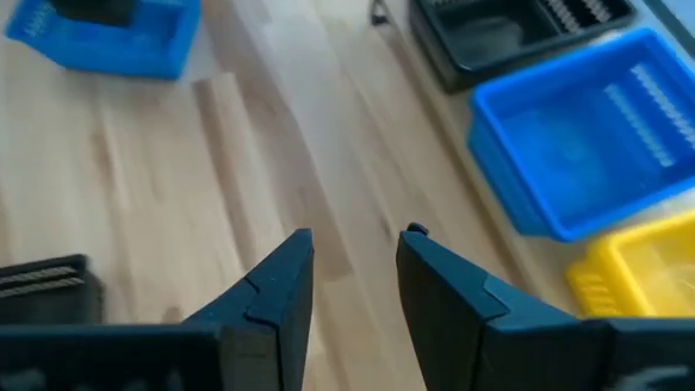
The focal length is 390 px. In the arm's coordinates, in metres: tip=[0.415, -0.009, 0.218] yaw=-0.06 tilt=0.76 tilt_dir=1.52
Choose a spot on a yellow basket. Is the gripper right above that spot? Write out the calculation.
Yellow basket: at (619, 285)
Going straight down, the gripper lands at: (336, 307)
Error right in the image ≈ 0.163 m
Error up in the image ≈ 0.004 m
Image right, in the arm's axes = (cos(yaw), sin(yaw)) = (cos(-0.06), sin(-0.06)) = (0.998, -0.060)
Image up, in the arm's axes = (-sin(yaw), cos(yaw)) = (0.060, 0.998)
Move = error right × image right + error up × image up = 0.163 × (0.998, -0.060) + 0.004 × (0.060, 0.998) = (0.163, -0.006) m
Target = tip + move = (0.415, -0.009) + (0.163, -0.006) = (0.578, -0.015) m
Distance to move = √(0.163² + (-0.006)²) = 0.163 m
Lined up (within 0.02 m)? 0.163 ≥ 0.02, so no
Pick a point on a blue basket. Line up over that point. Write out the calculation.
Blue basket: at (582, 132)
Going straight down, the gripper lands at: (336, 307)
Error right in the image ≈ 0.229 m
Error up in the image ≈ 0.150 m
Image right, in the arm's axes = (cos(yaw), sin(yaw)) = (cos(-0.06), sin(-0.06)) = (0.998, -0.060)
Image up, in the arm's axes = (-sin(yaw), cos(yaw)) = (0.060, 0.998)
Move = error right × image right + error up × image up = 0.229 × (0.998, -0.060) + 0.150 × (0.060, 0.998) = (0.238, 0.136) m
Target = tip + move = (0.415, -0.009) + (0.238, 0.136) = (0.653, 0.127) m
Distance to move = √(0.238² + 0.136²) = 0.274 m
Lined up before moving (within 0.02 m)? 0.274 ≥ 0.02, so no
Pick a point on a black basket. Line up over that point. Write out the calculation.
Black basket: at (500, 13)
Going straight down, the gripper lands at: (336, 307)
Error right in the image ≈ 0.176 m
Error up in the image ≈ 0.289 m
Image right, in the arm's axes = (cos(yaw), sin(yaw)) = (cos(-0.06), sin(-0.06)) = (0.998, -0.060)
Image up, in the arm's axes = (-sin(yaw), cos(yaw)) = (0.060, 0.998)
Move = error right × image right + error up × image up = 0.176 × (0.998, -0.060) + 0.289 × (0.060, 0.998) = (0.193, 0.278) m
Target = tip + move = (0.415, -0.009) + (0.193, 0.278) = (0.608, 0.269) m
Distance to move = √(0.193² + 0.278²) = 0.338 m
Lined up before moving (within 0.02 m)? 0.338 ≥ 0.02, so no
